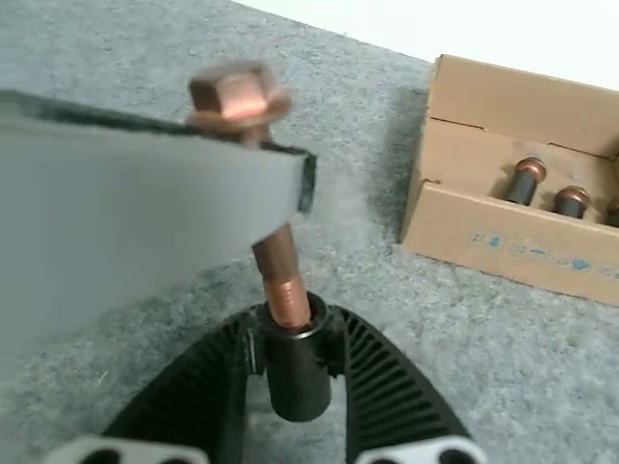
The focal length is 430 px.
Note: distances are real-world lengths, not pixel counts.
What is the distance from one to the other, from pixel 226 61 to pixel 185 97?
2.90 inches

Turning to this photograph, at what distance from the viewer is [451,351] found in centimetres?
21.1

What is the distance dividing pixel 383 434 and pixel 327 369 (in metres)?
0.04

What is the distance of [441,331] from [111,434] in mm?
174

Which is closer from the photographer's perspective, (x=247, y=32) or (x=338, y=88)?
(x=338, y=88)

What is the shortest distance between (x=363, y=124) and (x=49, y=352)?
0.837ft

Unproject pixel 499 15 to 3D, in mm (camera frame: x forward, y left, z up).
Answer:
(391, -161, 193)

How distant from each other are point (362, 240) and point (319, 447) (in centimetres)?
11.8

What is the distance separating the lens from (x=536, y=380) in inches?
8.11

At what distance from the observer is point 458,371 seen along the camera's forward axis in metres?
0.20

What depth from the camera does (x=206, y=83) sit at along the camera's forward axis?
7.8 cm

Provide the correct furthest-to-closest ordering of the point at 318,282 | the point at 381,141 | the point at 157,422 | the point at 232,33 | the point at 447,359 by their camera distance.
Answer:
1. the point at 232,33
2. the point at 381,141
3. the point at 318,282
4. the point at 447,359
5. the point at 157,422

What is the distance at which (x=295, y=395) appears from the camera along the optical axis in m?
0.12

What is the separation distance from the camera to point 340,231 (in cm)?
25.8

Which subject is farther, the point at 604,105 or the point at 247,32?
the point at 247,32

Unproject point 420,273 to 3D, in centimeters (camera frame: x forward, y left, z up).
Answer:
(24.4, -5.7, -2.3)

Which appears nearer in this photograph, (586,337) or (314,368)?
(314,368)

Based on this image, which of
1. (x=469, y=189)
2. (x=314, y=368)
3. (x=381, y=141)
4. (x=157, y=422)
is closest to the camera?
(x=157, y=422)

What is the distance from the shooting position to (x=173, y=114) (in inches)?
12.55

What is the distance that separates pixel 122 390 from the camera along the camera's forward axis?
180 millimetres

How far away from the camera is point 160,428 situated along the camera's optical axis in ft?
0.26

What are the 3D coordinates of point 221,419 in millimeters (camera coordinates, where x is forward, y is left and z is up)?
(83, 18, -35)

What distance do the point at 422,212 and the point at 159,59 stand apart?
27.9 cm
